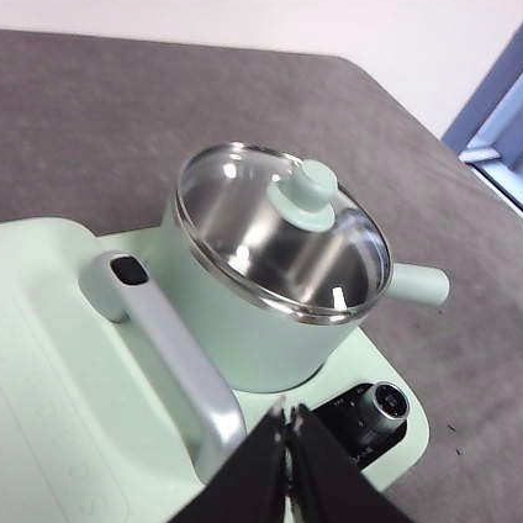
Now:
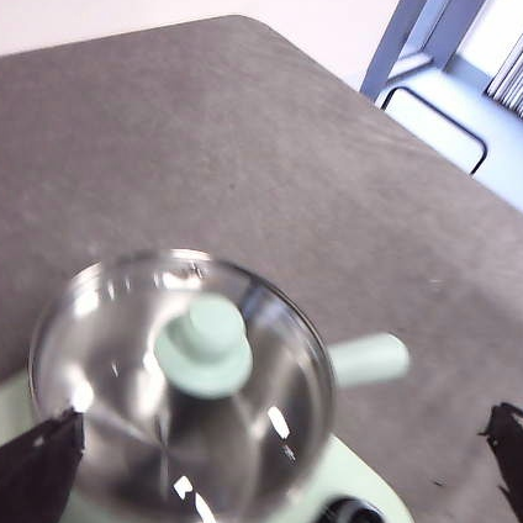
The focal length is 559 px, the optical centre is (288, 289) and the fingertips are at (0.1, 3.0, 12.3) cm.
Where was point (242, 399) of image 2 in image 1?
[318, 256]
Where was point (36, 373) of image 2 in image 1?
[183, 189]
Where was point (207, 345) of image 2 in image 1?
[310, 188]
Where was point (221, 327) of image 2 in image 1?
[322, 180]
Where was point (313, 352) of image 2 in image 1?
[377, 249]
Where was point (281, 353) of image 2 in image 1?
[352, 241]
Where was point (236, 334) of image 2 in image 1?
[330, 190]
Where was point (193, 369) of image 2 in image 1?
[294, 206]
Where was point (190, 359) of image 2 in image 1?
[293, 201]
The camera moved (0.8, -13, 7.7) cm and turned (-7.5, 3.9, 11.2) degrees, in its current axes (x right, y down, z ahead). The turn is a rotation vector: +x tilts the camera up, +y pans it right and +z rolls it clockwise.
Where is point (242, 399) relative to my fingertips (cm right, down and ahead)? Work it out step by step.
Same point in image 1: (318, 256)
Lens distortion: small
Corrected for the turn = (318, 256) rotated by (7.5, -3.9, -11.2) degrees = (266, 180)
Parallax in y = 180 − 399 = -219 px
Pixels from centre = 180 − 289 = -109 px
Depth = (focal length × move down − pixels from centre × move ahead) ÷ parallax = (559 × (-13) − (-109) × 7.7) ÷ (-219) = (-7267 − (-839.3)) ÷ (-219) = -6427.7 ÷ (-219) = 29.4 cm
Right of the camera = (x − centre x) × depth ÷ focal length = (242 − 288) × 29.4 ÷ 559 = -2.4 cm
Down from the camera = (y − centre y) × depth ÷ focal length = (399 − 289) × 29.4 ÷ 559 = 5.8 cm
Offset = (right, down, depth) − fingertips = (-2.4, 5.8, 29.4) − (0.1, 3.0, 12.3) = (-2.5, 2.8, 17.1) cm
Is that point where the fingertips would close? no
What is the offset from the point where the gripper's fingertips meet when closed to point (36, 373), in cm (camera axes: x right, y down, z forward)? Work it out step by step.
Same point in image 1: (183, 189)
Lens distortion: small
Corrected for the turn = (183, 189) rotated by (7.5, -3.9, -11.2) degrees = (114, 137)
Parallax in y = 137 − 373 = -236 px
Pixels from centre = 137 − 289 = -152 px
Depth = (focal length × move down − pixels from centre × move ahead) ÷ parallax = (559 × (-13) − (-152) × 7.7) ÷ (-236) = (-7267 − (-1170.4)) ÷ (-236) = -6096.6 ÷ (-236) = 25.8 cm
Right of the camera = (x − centre x) × depth ÷ focal length = (36 − 288) × 25.8 ÷ 559 = -11.6 cm
Down from the camera = (y − centre y) × depth ÷ focal length = (373 − 289) × 25.8 ÷ 559 = 3.9 cm
Offset = (right, down, depth) − fingertips = (-11.6, 3.9, 25.8) − (0.1, 3.0, 12.3) = (-11.7, 0.9, 13.5) cm
Is that point where the fingertips would close? no
